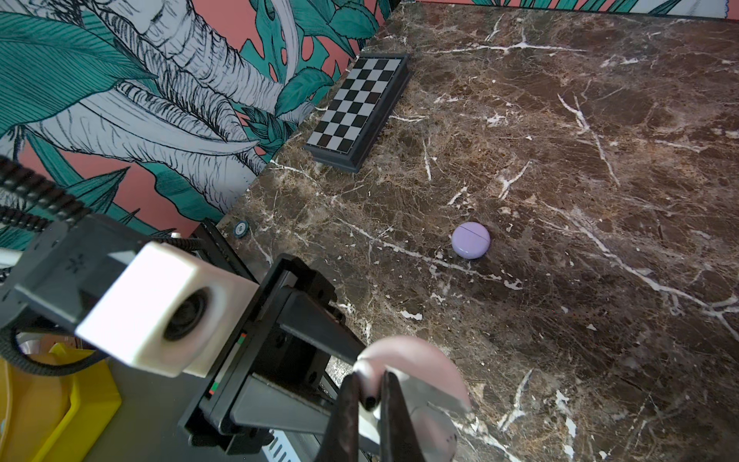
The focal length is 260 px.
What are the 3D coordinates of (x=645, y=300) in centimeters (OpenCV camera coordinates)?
(30.4, 6.4, 28.1)

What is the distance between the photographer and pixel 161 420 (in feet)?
1.466

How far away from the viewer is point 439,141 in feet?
1.507

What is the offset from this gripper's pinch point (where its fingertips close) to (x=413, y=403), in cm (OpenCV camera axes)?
(1.8, 1.2, 0.9)

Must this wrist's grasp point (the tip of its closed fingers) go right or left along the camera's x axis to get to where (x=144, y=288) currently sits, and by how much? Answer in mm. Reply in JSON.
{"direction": "left", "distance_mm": 66}

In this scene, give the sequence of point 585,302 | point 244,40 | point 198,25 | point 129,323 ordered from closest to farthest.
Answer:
point 129,323 < point 585,302 < point 198,25 < point 244,40

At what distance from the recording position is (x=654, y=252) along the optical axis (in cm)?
29.3

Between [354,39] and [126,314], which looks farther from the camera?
[354,39]

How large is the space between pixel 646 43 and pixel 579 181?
24.4 centimetres

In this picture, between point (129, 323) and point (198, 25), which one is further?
point (198, 25)

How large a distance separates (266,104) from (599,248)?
658mm

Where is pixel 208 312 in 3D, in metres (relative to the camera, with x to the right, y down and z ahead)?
(-0.059, 0.026, 0.097)

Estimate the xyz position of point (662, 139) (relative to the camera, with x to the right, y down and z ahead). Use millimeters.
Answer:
(383, -118, 333)

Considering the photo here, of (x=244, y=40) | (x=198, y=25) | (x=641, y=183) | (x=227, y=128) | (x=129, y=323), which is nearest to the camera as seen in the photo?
(x=129, y=323)

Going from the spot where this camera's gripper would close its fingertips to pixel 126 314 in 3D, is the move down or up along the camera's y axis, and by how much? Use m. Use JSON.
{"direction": "up", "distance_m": 0.030}

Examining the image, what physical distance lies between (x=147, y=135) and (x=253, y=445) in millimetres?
550

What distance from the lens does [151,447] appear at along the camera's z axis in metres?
0.433

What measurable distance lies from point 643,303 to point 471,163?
0.263 m

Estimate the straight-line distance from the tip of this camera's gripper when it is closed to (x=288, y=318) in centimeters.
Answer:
6.5

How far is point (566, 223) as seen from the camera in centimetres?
33.7

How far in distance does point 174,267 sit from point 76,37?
21.11 inches

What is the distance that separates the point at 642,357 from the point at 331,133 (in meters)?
0.533

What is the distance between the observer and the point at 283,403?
0.405ft

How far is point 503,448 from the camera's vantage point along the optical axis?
0.277 m

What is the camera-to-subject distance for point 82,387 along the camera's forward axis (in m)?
0.463

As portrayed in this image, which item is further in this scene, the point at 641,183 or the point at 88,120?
the point at 88,120

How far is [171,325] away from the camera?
3.34 inches
